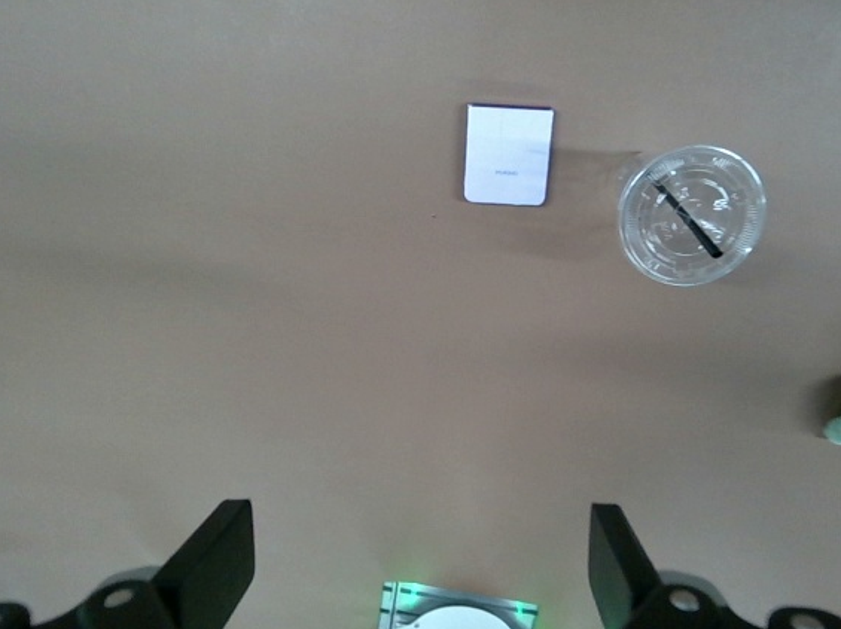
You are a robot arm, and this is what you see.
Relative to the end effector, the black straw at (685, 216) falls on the right.
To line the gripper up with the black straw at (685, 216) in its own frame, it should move 16.5 centimeters to the right and 9.6 centimeters up.
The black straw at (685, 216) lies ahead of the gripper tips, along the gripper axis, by 24.4 centimeters.
